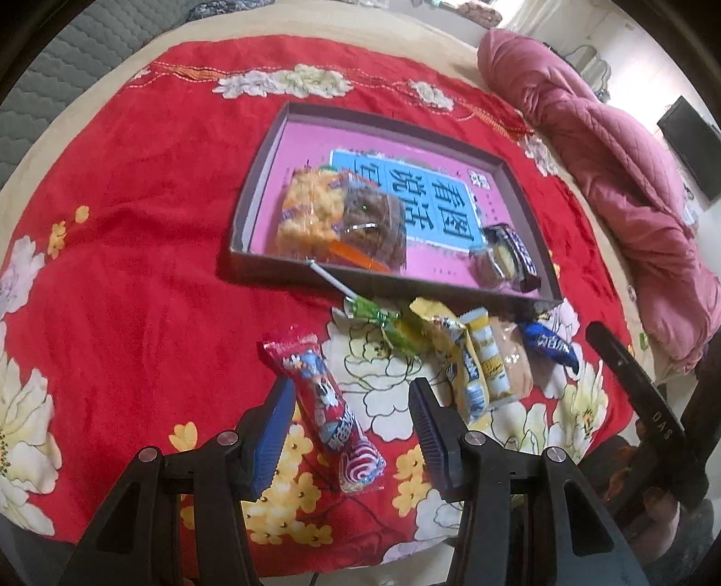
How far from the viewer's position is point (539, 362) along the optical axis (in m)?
0.229

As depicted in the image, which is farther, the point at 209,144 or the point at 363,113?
the point at 363,113

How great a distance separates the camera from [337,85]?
1.134 ft

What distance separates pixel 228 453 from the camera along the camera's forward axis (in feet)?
0.207

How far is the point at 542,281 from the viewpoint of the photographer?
26.1 centimetres

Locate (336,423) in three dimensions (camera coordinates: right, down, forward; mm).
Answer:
(-13, 71, 143)

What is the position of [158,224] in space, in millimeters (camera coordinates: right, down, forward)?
(-162, -58, 181)

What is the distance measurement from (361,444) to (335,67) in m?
0.537

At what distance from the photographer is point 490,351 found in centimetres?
20.0

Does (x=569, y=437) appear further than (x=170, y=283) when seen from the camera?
Yes

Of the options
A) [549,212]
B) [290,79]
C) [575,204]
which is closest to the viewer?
[290,79]

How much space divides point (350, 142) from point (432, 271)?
180mm

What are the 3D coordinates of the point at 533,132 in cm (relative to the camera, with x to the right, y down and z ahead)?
(35.7, -33.8, 43.6)

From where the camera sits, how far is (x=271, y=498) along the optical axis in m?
0.121

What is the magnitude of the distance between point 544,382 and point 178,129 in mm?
469

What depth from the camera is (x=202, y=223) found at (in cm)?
19.6

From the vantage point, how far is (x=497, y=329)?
0.218 meters

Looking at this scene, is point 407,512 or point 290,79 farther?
point 290,79

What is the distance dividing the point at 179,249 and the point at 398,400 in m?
0.195

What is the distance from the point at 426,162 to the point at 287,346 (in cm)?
27.5

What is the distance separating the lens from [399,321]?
191mm

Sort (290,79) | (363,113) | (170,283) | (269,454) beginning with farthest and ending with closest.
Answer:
(290,79) > (363,113) > (170,283) > (269,454)

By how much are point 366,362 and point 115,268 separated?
205 millimetres
